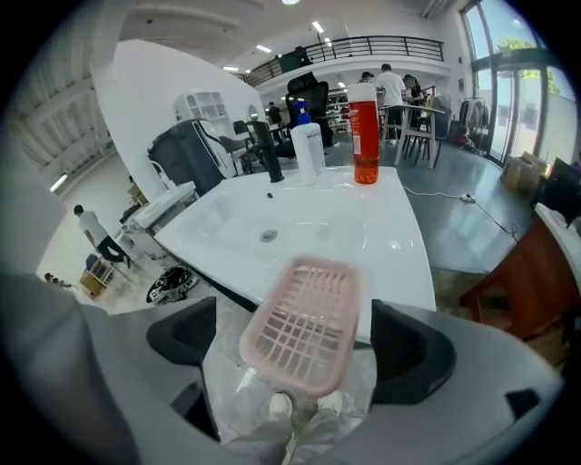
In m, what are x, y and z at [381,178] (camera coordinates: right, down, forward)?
(0.215, -0.132, 0.283)

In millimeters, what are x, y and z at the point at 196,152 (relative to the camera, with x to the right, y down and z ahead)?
(-939, -802, 1075)

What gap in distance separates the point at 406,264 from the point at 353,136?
0.26 metres

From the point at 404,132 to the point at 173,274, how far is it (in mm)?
2984

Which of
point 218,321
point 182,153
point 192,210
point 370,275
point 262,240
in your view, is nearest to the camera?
point 370,275

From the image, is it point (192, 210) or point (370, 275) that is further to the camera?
point (192, 210)

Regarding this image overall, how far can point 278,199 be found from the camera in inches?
13.05

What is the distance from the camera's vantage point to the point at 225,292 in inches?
25.15

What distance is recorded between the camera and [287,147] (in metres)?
1.14

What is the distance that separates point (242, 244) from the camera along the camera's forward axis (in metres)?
0.25

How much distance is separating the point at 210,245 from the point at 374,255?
0.30 m

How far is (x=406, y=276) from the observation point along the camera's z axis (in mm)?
130

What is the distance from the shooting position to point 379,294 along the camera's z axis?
12.7 centimetres

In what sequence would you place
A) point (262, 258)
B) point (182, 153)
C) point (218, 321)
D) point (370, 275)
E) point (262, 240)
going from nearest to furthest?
point (370, 275) < point (262, 258) < point (262, 240) < point (218, 321) < point (182, 153)

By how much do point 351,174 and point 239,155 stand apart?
1.88m

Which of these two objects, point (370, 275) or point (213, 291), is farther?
point (213, 291)

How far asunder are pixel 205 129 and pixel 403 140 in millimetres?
2204

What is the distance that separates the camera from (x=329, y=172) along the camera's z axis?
360 mm

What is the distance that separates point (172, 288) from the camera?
106.5 centimetres

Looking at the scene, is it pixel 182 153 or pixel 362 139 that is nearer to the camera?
pixel 362 139

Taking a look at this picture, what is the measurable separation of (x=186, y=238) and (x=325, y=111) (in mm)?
1505

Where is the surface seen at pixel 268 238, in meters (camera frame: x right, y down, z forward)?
(-0.043, 0.009, 0.245)

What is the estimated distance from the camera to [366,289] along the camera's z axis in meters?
0.14
